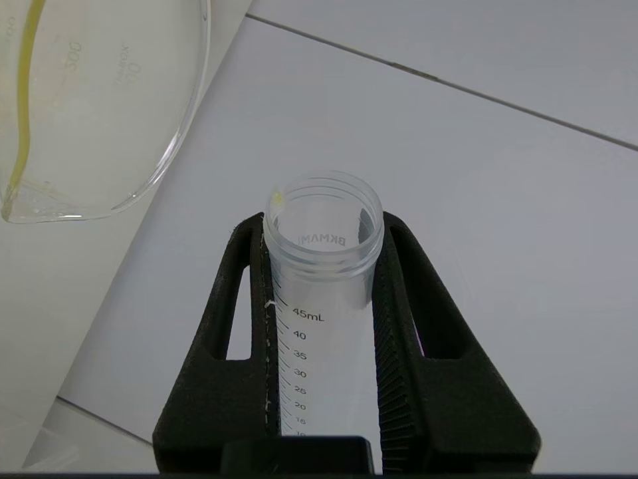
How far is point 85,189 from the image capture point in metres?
0.274

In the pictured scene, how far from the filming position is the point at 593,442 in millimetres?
352

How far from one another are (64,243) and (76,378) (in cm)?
15.1

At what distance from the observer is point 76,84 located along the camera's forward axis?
0.760 ft

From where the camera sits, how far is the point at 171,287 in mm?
372

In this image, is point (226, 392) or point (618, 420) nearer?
point (226, 392)

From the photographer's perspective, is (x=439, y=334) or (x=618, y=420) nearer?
(x=439, y=334)

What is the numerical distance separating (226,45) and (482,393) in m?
0.388

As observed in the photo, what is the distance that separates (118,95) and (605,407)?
0.429 m

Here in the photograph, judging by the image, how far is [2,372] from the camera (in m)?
0.257

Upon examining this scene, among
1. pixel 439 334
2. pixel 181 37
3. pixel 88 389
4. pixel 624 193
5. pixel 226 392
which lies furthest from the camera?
pixel 624 193

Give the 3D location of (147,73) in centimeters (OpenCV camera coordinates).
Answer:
(-12.0, -11.6, 29.4)

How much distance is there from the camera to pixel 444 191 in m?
0.389

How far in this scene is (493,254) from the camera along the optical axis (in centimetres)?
37.9

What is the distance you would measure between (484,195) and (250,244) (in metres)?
0.284

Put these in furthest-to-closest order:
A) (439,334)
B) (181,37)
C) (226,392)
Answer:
1. (181,37)
2. (439,334)
3. (226,392)

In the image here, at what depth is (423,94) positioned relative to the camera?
406 millimetres

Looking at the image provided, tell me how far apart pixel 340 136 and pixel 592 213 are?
0.225 m

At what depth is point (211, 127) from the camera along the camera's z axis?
1.310 feet

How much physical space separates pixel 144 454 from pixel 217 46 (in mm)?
359

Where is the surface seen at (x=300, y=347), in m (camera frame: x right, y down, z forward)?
(-0.008, 0.042, 0.169)

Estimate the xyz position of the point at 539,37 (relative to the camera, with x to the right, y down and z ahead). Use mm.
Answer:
(202, -185, 415)

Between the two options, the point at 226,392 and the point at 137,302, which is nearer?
the point at 226,392
